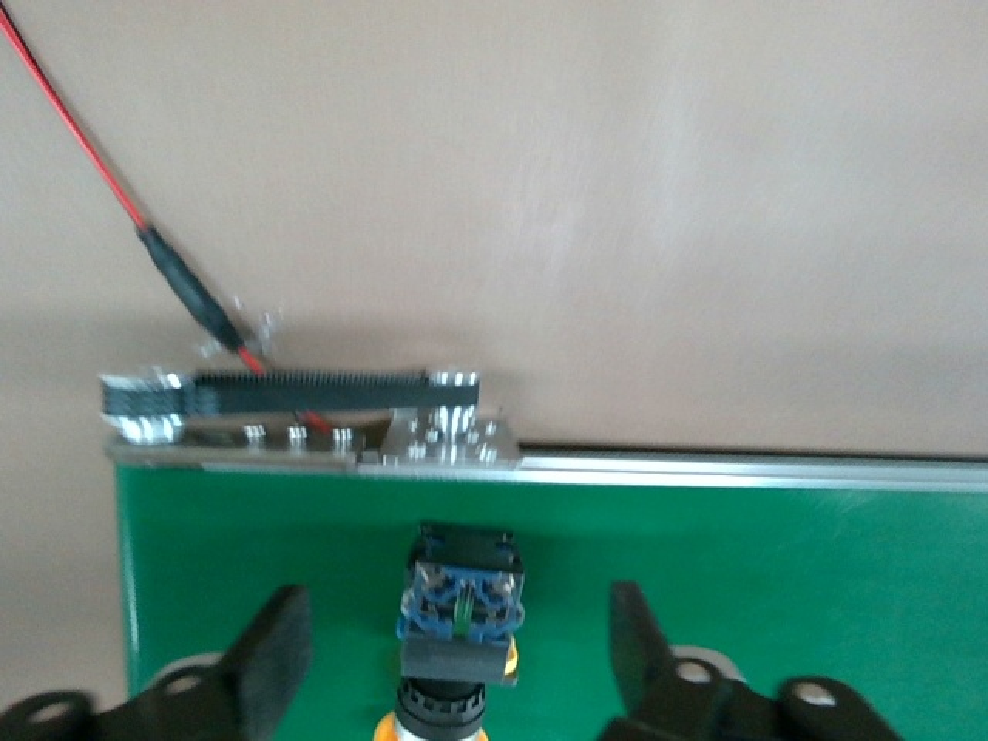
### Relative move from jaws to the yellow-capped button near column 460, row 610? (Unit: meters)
0.001 to the left / 0.007 down / 0.009 forward

